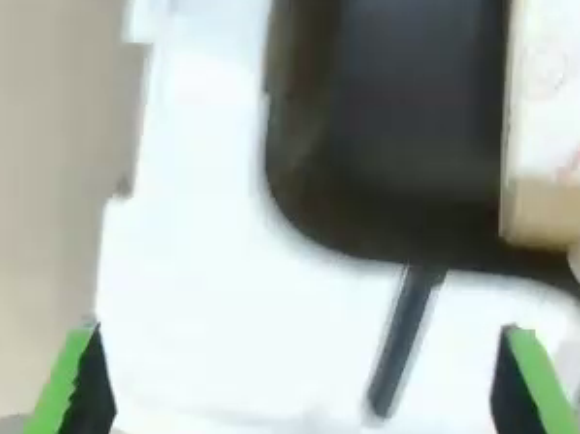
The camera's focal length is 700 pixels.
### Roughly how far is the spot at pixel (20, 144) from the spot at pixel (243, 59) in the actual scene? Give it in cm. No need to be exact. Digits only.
15

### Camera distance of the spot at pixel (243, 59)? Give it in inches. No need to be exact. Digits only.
16

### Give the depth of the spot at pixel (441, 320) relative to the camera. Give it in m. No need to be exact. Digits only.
0.47

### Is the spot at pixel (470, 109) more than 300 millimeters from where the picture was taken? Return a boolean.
false

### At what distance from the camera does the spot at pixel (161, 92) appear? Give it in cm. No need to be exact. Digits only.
40

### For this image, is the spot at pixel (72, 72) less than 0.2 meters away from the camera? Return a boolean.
false

